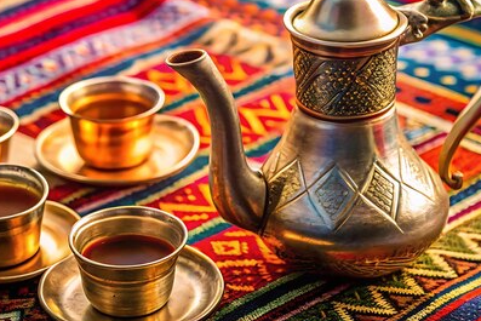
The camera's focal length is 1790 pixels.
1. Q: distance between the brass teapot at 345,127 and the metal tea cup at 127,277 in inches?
About 6.4 in
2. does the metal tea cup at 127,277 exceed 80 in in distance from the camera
No
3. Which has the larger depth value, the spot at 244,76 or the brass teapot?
The spot at 244,76
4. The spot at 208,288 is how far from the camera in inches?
About 44.2 in
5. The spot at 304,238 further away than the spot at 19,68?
No
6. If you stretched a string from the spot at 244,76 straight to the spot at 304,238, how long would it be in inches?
About 14.3 in
